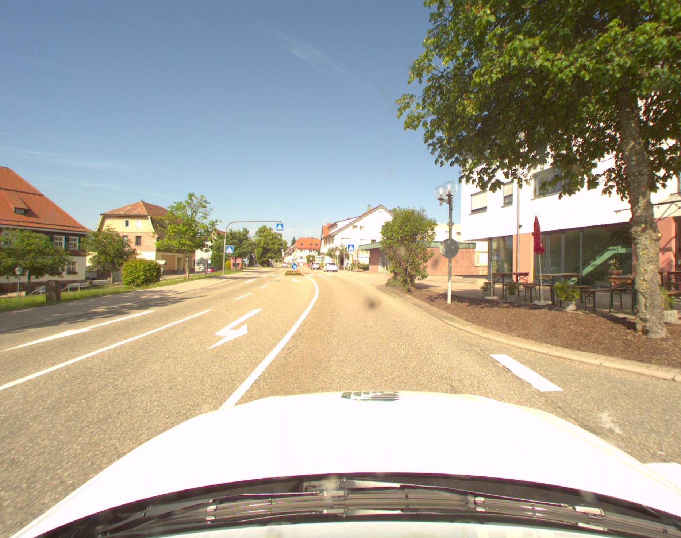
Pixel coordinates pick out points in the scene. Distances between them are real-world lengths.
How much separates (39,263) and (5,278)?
307 centimetres

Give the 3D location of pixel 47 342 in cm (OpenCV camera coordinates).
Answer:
(-543, 135, 709)

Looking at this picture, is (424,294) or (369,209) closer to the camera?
(424,294)

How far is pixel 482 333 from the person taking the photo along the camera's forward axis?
267 inches

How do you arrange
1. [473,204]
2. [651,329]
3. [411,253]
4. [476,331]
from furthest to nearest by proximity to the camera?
[473,204] → [411,253] → [476,331] → [651,329]

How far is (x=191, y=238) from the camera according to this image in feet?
95.5

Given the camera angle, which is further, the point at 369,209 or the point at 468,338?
the point at 369,209

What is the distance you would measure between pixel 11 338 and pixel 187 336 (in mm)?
3592

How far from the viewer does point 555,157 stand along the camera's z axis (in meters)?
6.49

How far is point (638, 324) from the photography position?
5417 millimetres

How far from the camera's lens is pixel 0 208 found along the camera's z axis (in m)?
48.4

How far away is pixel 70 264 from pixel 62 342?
5893 centimetres

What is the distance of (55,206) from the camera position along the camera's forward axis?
181ft

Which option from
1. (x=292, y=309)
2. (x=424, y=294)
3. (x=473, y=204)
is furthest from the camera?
(x=473, y=204)

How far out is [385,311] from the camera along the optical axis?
34.0 ft

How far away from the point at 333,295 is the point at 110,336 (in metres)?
9.04

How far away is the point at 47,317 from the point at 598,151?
1404 cm

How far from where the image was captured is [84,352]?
6118mm

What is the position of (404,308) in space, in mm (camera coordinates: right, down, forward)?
(2066, 1192, 10966)

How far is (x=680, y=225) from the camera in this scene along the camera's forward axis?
1046 centimetres

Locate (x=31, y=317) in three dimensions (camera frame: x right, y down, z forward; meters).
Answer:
(-8.18, 1.26, 10.14)

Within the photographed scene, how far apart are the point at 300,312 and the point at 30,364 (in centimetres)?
582

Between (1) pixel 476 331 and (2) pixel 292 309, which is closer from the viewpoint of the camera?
(1) pixel 476 331
